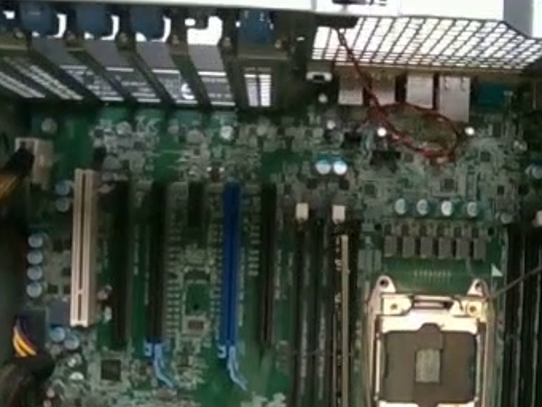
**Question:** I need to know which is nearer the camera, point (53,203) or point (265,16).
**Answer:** point (265,16)

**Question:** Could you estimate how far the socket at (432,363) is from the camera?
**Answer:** around 0.358 m

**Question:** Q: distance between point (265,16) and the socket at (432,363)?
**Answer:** around 0.222 m

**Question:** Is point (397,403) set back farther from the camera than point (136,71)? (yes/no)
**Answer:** yes

